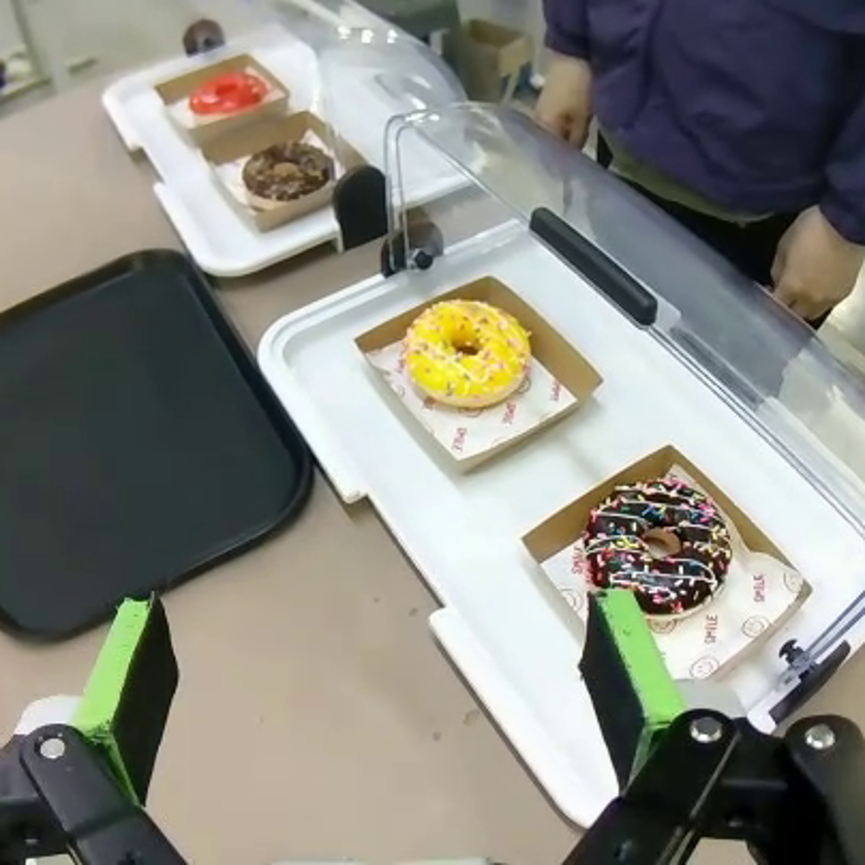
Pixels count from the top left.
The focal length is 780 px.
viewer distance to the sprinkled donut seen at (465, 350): 0.59 m
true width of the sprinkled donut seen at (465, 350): 0.09 m
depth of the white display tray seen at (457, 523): 0.51 m
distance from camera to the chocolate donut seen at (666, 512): 0.47 m
